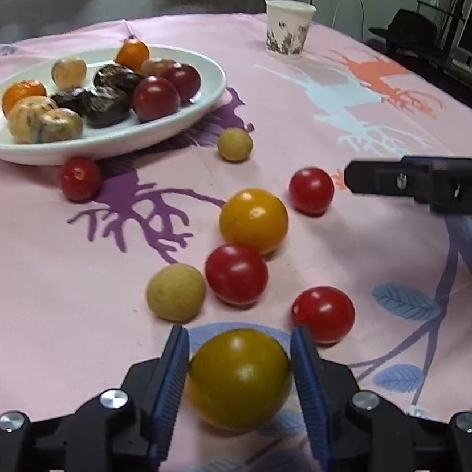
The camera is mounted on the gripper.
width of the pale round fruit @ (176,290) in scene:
27 mm
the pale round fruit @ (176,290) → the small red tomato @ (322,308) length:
67 mm
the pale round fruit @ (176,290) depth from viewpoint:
156 mm
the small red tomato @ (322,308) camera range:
154 mm
